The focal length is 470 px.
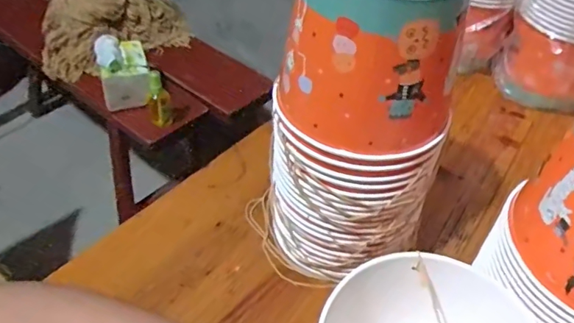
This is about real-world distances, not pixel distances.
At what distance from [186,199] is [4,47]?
1.320m

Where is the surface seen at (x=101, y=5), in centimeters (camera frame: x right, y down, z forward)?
(-43.0, -36.3, 111.9)

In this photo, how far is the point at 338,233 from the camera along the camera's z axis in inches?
18.16

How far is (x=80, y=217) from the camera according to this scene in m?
1.451

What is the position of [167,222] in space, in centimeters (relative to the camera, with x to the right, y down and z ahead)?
(-13.8, 7.1, 56.1)

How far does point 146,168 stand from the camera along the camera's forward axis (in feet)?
3.615

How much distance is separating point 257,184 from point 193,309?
0.176 metres

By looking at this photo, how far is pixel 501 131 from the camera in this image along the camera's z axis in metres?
0.709

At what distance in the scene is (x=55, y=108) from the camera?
5.845 feet

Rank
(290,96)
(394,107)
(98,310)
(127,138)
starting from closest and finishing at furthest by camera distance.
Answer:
(98,310) → (394,107) → (290,96) → (127,138)

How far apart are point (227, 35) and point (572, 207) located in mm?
1253

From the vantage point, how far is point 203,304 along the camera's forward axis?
488 millimetres

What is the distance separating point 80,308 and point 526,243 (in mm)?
325

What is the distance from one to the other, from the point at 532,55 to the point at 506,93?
7.2 centimetres

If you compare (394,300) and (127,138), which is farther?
(127,138)

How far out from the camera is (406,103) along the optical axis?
0.361 m

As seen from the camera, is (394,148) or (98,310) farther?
(394,148)

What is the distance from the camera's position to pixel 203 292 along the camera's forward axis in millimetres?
500

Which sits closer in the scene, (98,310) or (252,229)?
(98,310)

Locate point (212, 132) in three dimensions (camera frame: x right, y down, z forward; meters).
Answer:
(-0.175, -0.068, 1.125)

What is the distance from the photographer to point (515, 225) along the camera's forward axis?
15.13 inches

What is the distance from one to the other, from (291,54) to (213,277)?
259 millimetres

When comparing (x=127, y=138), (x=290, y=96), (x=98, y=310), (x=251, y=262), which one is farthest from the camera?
(x=127, y=138)
